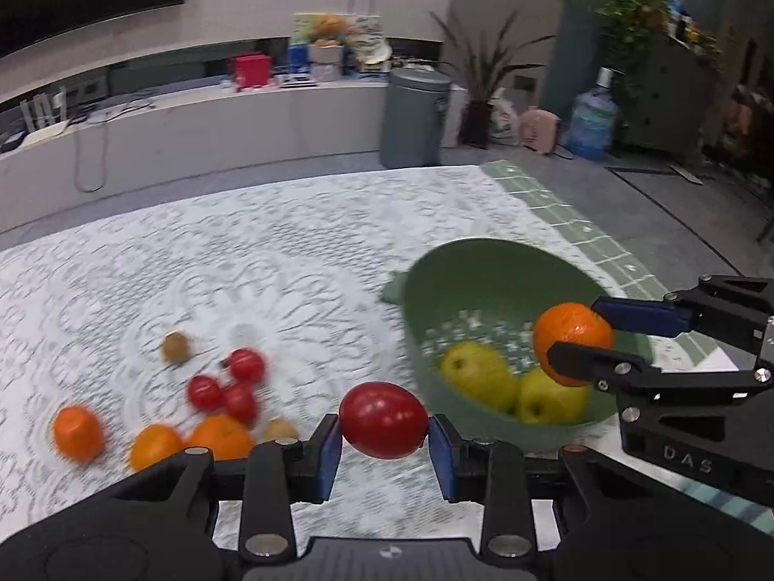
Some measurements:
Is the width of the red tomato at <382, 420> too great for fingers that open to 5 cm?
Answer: No.
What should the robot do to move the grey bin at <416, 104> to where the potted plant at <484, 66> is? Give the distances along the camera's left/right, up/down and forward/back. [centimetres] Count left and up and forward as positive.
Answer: -35.4, 41.4, 27.7
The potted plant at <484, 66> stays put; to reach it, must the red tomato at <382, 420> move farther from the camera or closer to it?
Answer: farther
